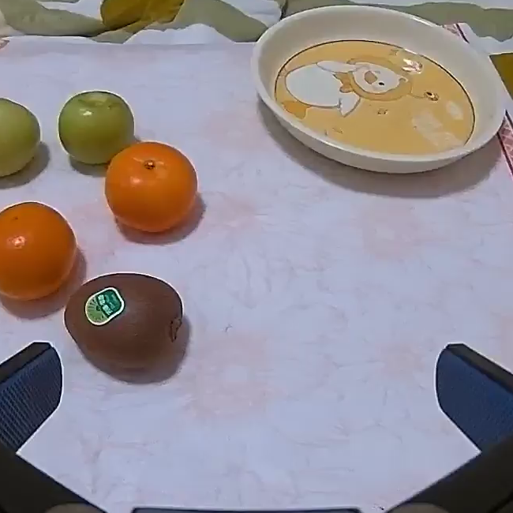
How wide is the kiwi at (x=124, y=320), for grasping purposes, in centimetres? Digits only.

6.1

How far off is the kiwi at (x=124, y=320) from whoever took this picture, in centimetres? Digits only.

28.3

